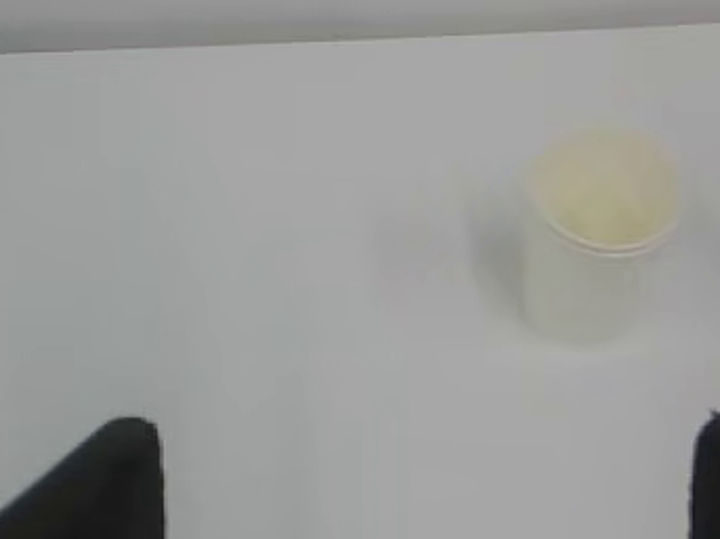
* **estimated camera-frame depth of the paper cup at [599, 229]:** 44 centimetres
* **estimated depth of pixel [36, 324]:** 49 centimetres
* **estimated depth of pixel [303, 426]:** 45 centimetres
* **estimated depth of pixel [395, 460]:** 44 centimetres
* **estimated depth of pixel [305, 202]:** 54 centimetres
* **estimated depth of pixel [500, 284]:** 50 centimetres
